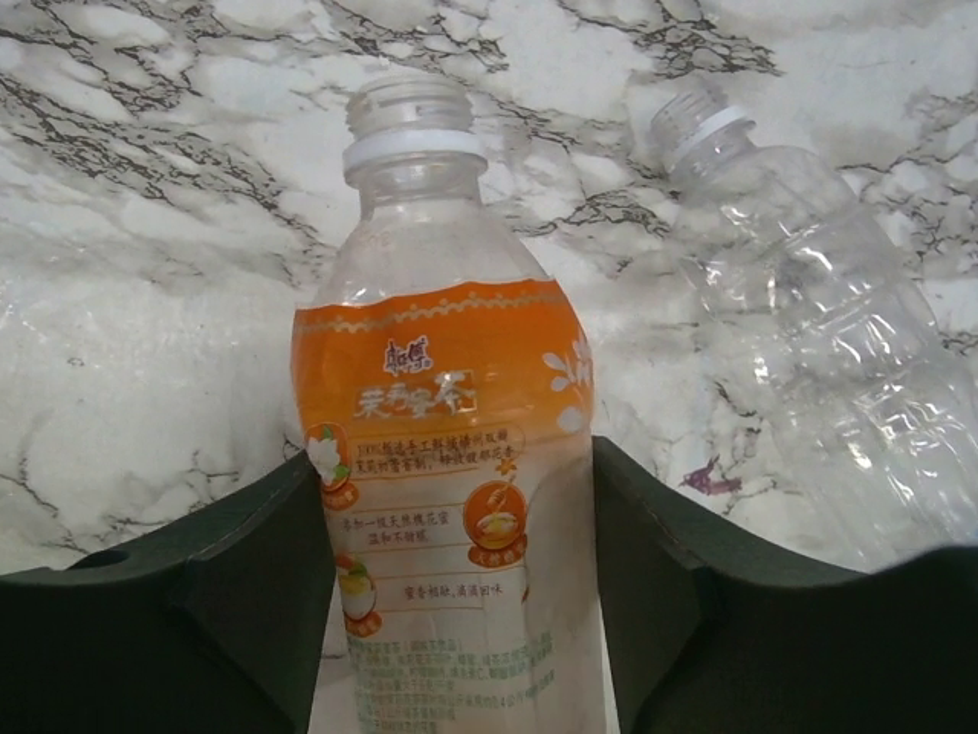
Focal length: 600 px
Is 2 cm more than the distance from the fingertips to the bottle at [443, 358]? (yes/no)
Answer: No
